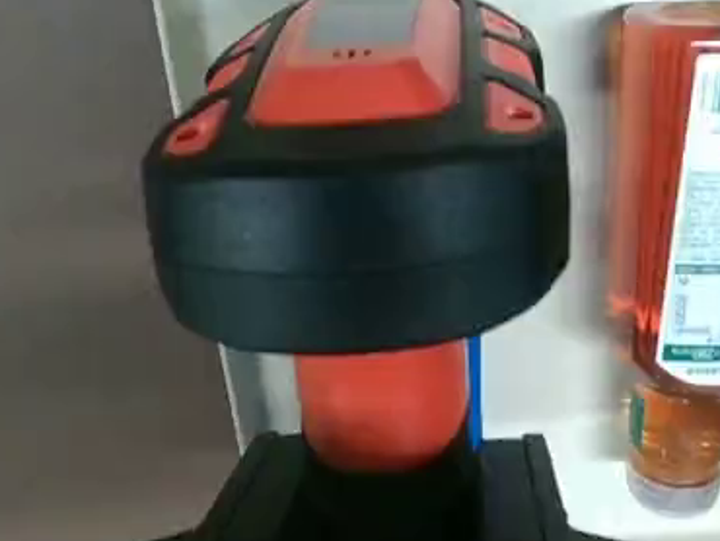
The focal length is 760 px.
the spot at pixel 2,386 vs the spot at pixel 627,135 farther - The spot at pixel 2,386.
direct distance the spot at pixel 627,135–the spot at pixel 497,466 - 16.2 cm.
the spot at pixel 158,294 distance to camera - 32.6 cm.
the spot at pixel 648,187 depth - 24.0 cm.
